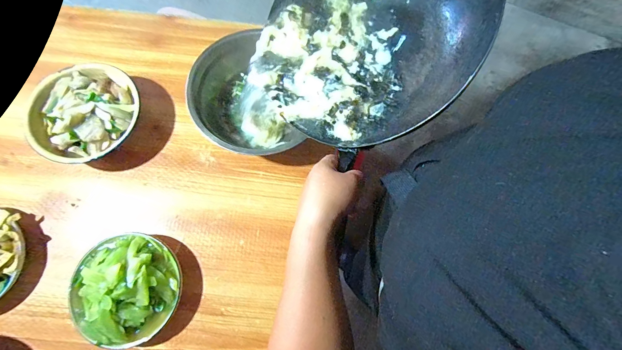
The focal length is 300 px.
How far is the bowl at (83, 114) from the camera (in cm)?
55.5
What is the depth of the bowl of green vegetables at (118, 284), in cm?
48.3
